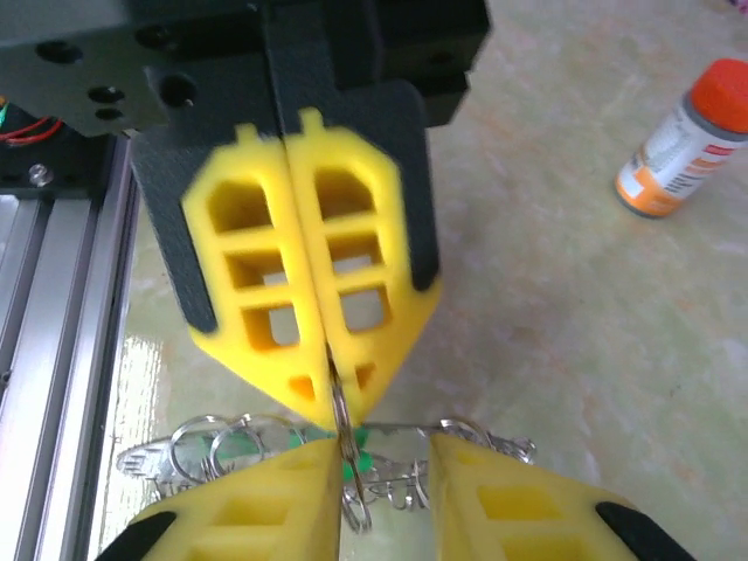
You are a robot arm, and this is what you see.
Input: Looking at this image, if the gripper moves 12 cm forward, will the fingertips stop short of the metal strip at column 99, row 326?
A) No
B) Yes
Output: B) Yes
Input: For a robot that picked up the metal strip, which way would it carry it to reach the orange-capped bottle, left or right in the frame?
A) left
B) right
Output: B) right
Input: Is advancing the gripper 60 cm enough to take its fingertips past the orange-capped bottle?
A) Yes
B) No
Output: A) Yes
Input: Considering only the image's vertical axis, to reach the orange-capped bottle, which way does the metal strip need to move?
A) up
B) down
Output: A) up
